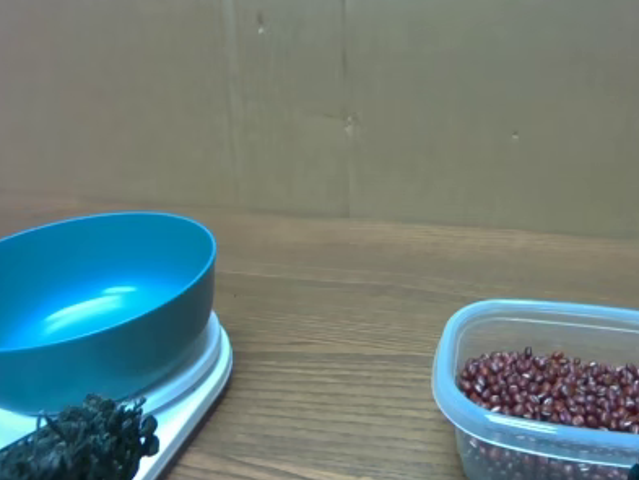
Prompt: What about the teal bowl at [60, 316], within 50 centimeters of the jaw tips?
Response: Yes.

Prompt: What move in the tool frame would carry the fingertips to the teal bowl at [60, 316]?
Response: 24.4 centimeters to the left, 14.1 centimeters down and 24.6 centimeters forward.

